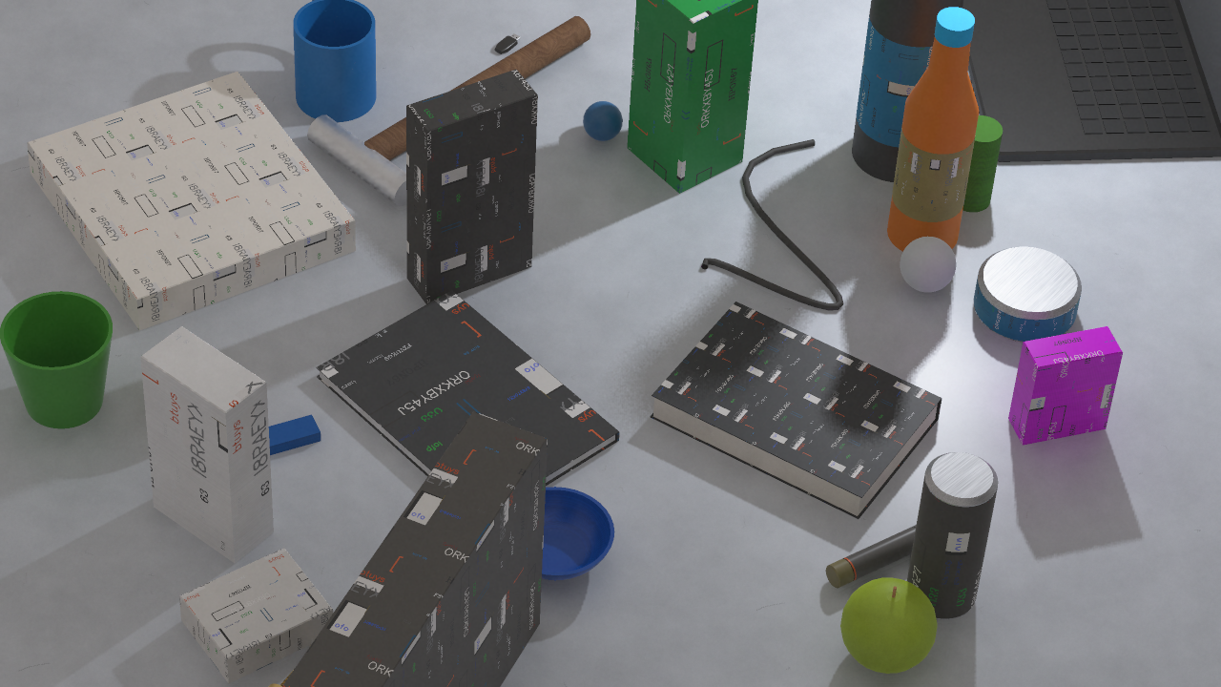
Depth of the box seen at (1065, 385) from the viewer (centimeters)? A rough figure will do. Say it as you would aloud. -> Two hundred forty-four centimetres.
depth from camera for pixel (254, 131)
Answer in centimeters. A rough figure will do. Say it as you would aloud. -> Two hundred sixty-five centimetres.
What's the camera depth reading for the book seen at (455, 379) (centimeters)? A rough figure will do. Say it as you would aloud. -> Two hundred forty-nine centimetres.
